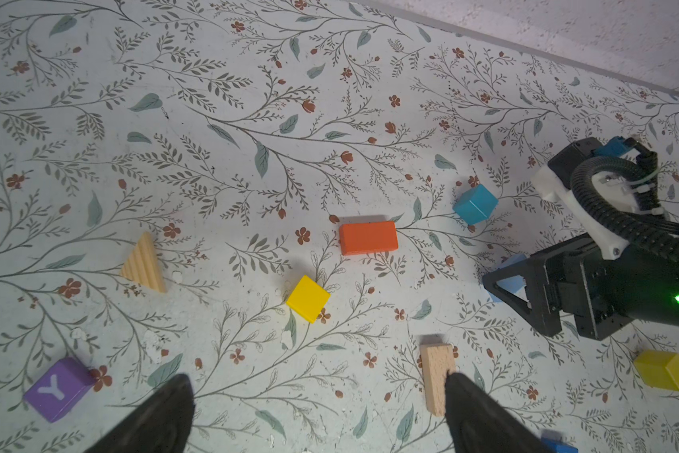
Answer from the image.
Q: Putting the yellow cube at x=308, y=299 into the spot the teal cube at x=475, y=204 currently occupies means moving it which way in the image, left or right?
A. left B. right
A: B. right
Q: For a narrow frame that holds only half the photo, left or right, which half should go in so the teal cube at x=475, y=204 is excluded?
A. left B. right
A: A. left
